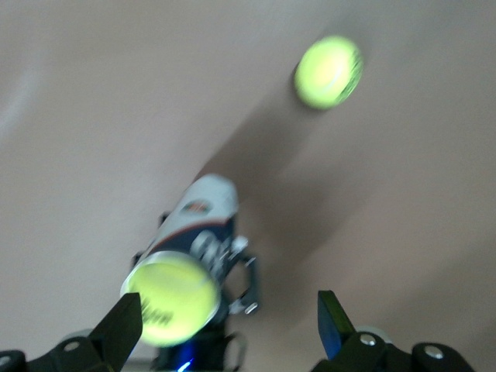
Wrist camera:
<question>the yellow tennis ball @ x=328, y=73 relative to the jaws, all three axes please
[1] right 0.093 m / down 0.159 m / forward 0.163 m
[2] right 0.093 m / up 0.159 m / forward 0.163 m
[3] left 0.093 m / down 0.159 m / forward 0.163 m
[4] left 0.093 m / up 0.159 m / forward 0.163 m</question>
<answer>[2]</answer>
